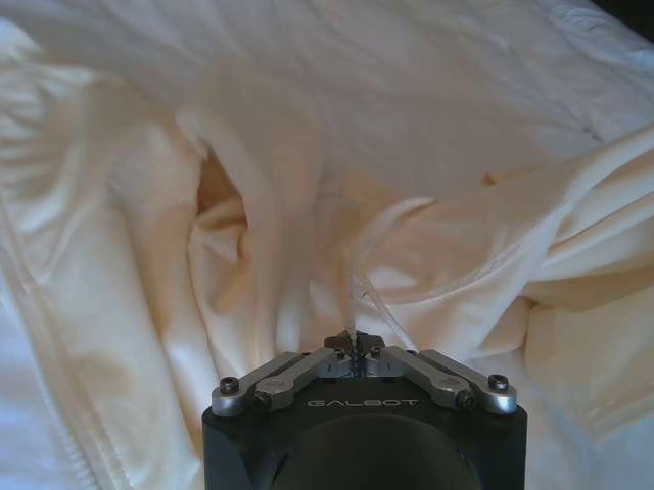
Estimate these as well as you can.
How much extra depth does the point at (637,459) have over the point at (274,331)? In inches, please. Reply in plain English.
With the point at (274,331) set to zero depth, the point at (637,459) sits at 5.1 inches.
Give the depth of the clothes seen at (255,235) relative to the camera. In inches, please. Reply in plain English.
In this image, the depth of the clothes seen at (255,235) is roughly 8.4 inches.
Report the point-to-point distance between the point at (274,331) and the clothes seen at (255,235). In inches, please. Reply in plain English.
The straight-line distance between the point at (274,331) and the clothes seen at (255,235) is 2.0 inches.
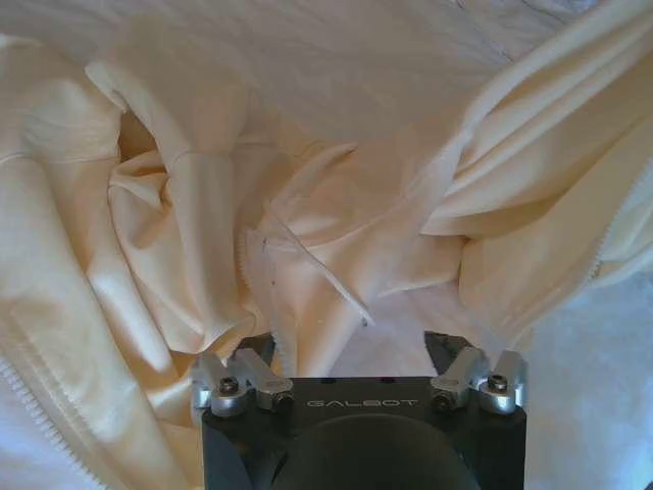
How much extra depth does the point at (489,58) have over the point at (83,155)? In inches, please. Reply in plain English.
With the point at (83,155) set to zero depth, the point at (489,58) sits at 20.1 inches.
Give the depth of the clothes seen at (205,204) relative to the camera. In inches, please. Reply in plain English.
In this image, the depth of the clothes seen at (205,204) is roughly 9.1 inches.
Report the point-to-point distance between the point at (440,316) and the clothes seen at (205,204). In inches, please. Reply in plain English.
The straight-line distance between the point at (440,316) and the clothes seen at (205,204) is 8.9 inches.
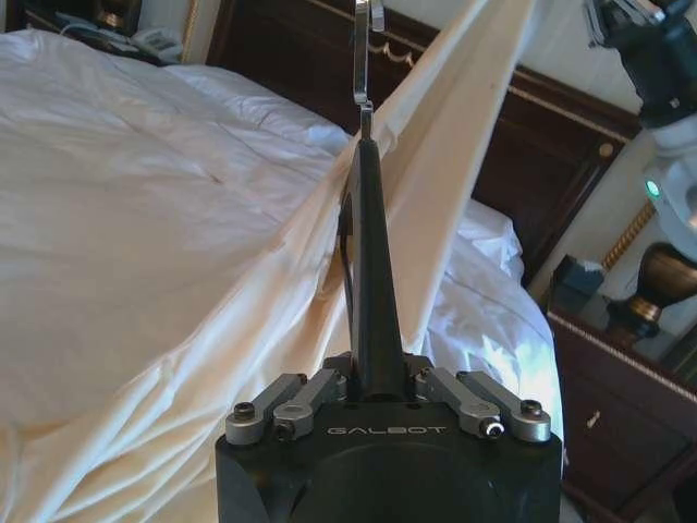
Give the depth of the point at (501,151) relative to the camera. In inches, please. Reply in plain English.
In this image, the depth of the point at (501,151) is roughly 68.7 inches.
Report the point-to-point distance between the point at (657,460) and the point at (306,107). In inches, please. Reply in plain English.
The straight-line distance between the point at (657,460) and the point at (306,107) is 76.2 inches.
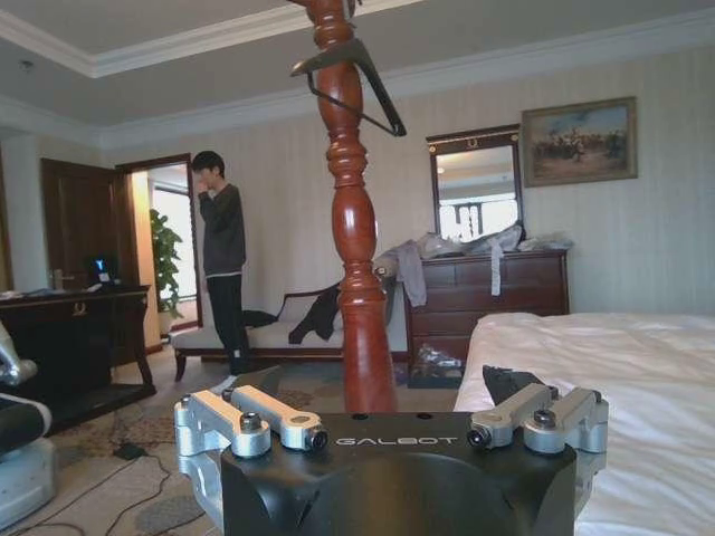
Give the depth of the point at (399,278) relative to the camera. In inches, please. Reply in plain English.
In this image, the depth of the point at (399,278) is roughly 131.2 inches.
Report the point-to-point distance between the point at (170,61) and the point at (525,276). In inches, please. Reply in plain English.
The straight-line distance between the point at (170,61) and the point at (525,276) is 121.2 inches.
